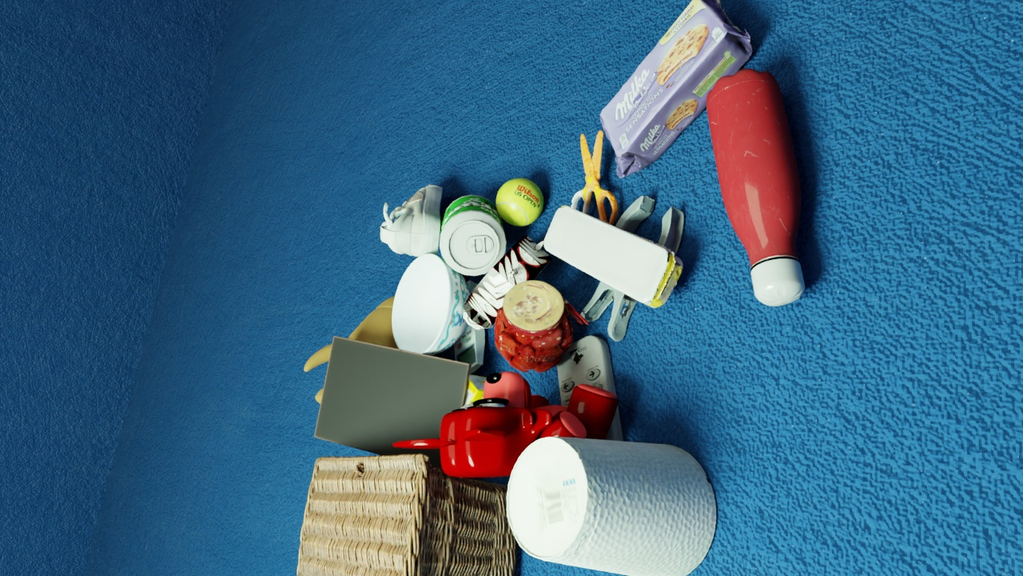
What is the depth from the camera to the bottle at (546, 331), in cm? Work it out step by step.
Opposite edges: (562, 296), (502, 356)
Actual span across the view ~ 10.0 cm
Span in pixels = sqrt((562 - 502)**2 + (356 - 296)**2) = 85 px
Focal length ~ 730 px
Distance = focal length * actual span / span in pixels = 730 * 10.0 / 85 = 85.9 cm
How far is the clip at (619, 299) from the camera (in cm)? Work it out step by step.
Opposite edges: (683, 212), (607, 335)
Actual span across the view ~ 16.9 cm
Span in pixels = sqrt((683 - 607)**2 + (335 - 212)**2) = 145 px
Distance = focal length * actual span / span in pixels = 730 * 16.9 / 145 = 85.1 cm
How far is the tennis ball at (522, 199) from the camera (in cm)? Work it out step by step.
Opposite edges: (495, 202), (544, 202)
Actual span across the view ~ 6.7 cm
Span in pixels = 544 - 495 = 49 px
Distance = focal length * actual span / span in pixels = 730 * 6.7 / 49 = 99.8 cm
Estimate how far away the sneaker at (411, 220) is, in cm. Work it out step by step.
Opposite edges: (420, 188), (420, 255)
Actual span across the view ~ 10.2 cm
Span in pixels = 255 - 188 = 67 px
Distance = focal length * actual span / span in pixels = 730 * 10.2 / 67 = 111.1 cm
